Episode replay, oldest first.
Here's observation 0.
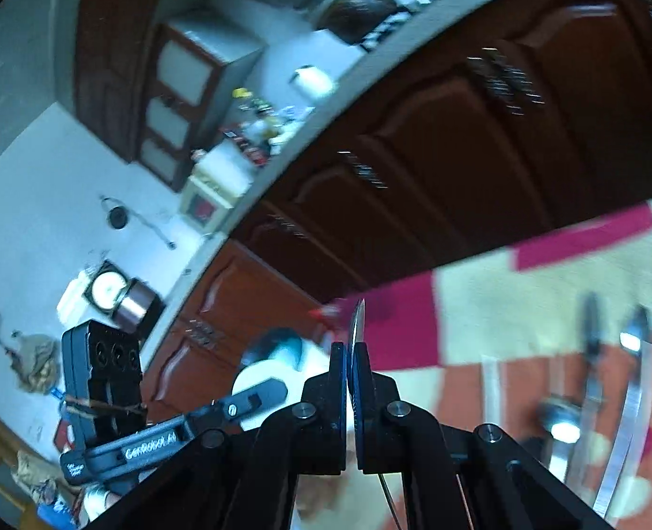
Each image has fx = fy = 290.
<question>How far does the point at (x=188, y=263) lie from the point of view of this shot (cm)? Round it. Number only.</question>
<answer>165</answer>
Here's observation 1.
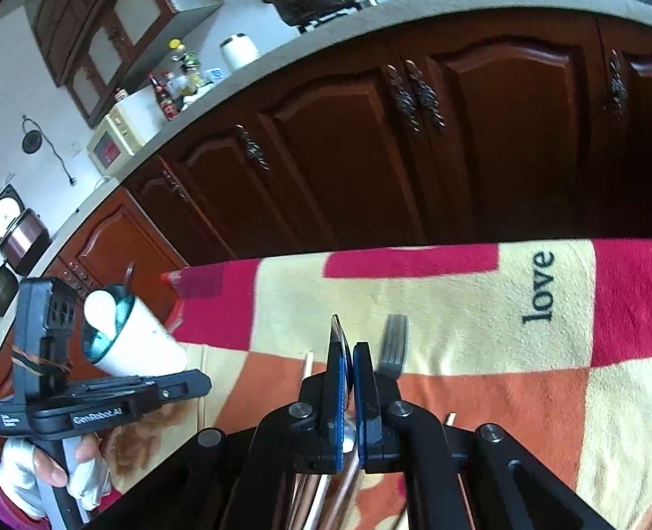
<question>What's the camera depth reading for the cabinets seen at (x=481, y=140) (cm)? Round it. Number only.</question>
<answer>48</answer>
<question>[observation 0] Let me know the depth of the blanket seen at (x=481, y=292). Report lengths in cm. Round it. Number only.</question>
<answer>27</answer>
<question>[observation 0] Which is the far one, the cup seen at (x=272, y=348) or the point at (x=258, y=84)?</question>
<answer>point at (x=258, y=84)</answer>
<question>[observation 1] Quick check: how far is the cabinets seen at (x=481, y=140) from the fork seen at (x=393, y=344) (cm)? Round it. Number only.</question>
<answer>47</answer>
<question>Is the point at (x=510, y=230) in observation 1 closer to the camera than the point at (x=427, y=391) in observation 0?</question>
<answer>Nope</answer>
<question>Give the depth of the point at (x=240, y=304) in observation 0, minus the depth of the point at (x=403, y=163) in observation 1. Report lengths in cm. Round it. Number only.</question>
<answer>65</answer>
